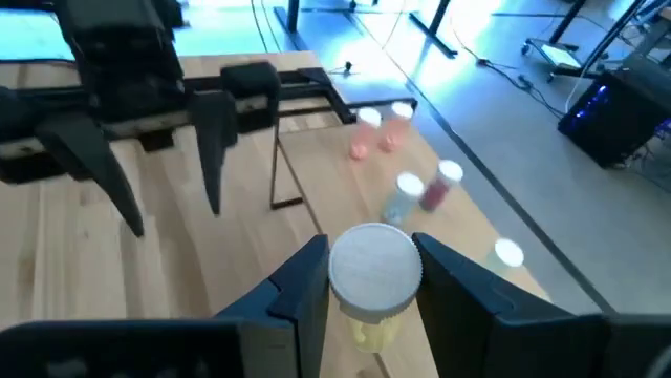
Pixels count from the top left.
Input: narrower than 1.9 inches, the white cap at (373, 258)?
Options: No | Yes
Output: Yes
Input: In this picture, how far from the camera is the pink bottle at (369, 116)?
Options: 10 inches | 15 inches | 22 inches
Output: 15 inches
